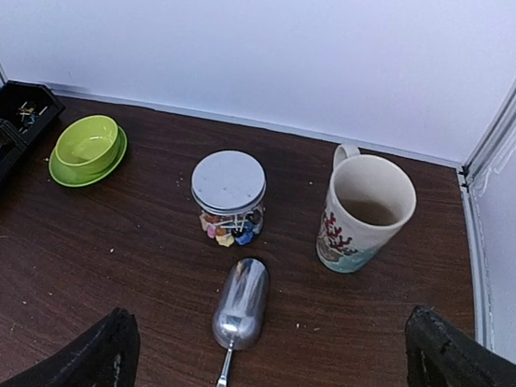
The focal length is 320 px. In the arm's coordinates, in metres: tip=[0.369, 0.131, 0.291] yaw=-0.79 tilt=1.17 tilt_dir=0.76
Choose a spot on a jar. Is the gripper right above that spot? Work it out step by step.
Jar: pixel (229, 177)
Where the gripper would land: (261, 381)
Gap right in the image ≈ -0.038 m
Gap up in the image ≈ 0.212 m
Image right, in the arm's axes = (cos(yaw), sin(yaw)) = (cos(-0.79), sin(-0.79)) = (0.704, -0.710)
Image up, in the arm's axes = (-sin(yaw), cos(yaw)) = (0.710, 0.704)
Move = gap right * image right + gap up * image up = -0.038 * (0.704, -0.710) + 0.212 * (0.710, 0.704) = (0.124, 0.176) m
Target = tip + move = (0.369, 0.131) + (0.124, 0.176) = (0.493, 0.307) m
Length of the move = sqrt(0.124^2 + 0.176^2) = 0.215 m
Lined up (within 0.02 m)? 0.215 >= 0.02, so no
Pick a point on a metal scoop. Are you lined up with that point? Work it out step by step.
Metal scoop: pixel (239, 312)
Where the gripper would land: (261, 381)
Gap right in the image ≈ -0.024 m
Gap up in the image ≈ 0.076 m
Image right, in the arm's axes = (cos(yaw), sin(yaw)) = (cos(-0.79), sin(-0.79)) = (0.704, -0.710)
Image up, in the arm's axes = (-sin(yaw), cos(yaw)) = (0.710, 0.704)
Move = gap right * image right + gap up * image up = -0.024 * (0.704, -0.710) + 0.076 * (0.710, 0.704) = (0.037, 0.071) m
Target = tip + move = (0.369, 0.131) + (0.037, 0.071) = (0.406, 0.202) m
Length of the move = sqrt(0.037^2 + 0.071^2) = 0.080 m
Lined up (within 0.02 m)? 0.080 >= 0.02, so no
